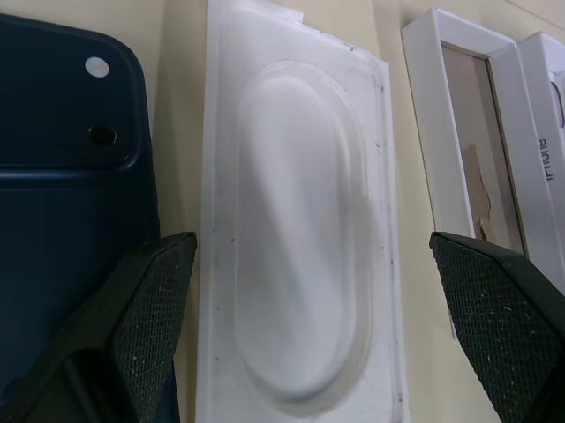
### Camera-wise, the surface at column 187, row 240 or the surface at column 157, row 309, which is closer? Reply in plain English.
The surface at column 157, row 309 is closest.

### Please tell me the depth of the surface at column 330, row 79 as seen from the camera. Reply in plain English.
6.4 inches or so.

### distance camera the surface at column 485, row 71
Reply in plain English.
The camera is 9.6 inches from the surface at column 485, row 71.

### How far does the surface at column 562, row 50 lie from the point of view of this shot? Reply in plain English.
That's 10.7 inches.

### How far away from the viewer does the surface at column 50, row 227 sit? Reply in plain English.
3.5 inches or so.

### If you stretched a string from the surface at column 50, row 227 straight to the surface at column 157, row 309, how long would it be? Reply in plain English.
Somewhere around 1.7 inches.

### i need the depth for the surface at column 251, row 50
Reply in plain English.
Somewhere near 5.5 inches.

